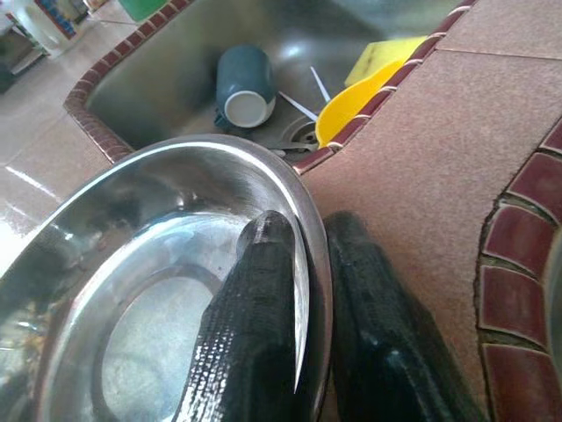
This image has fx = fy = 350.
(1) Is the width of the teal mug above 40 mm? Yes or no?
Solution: yes
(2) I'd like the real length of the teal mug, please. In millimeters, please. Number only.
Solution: 110
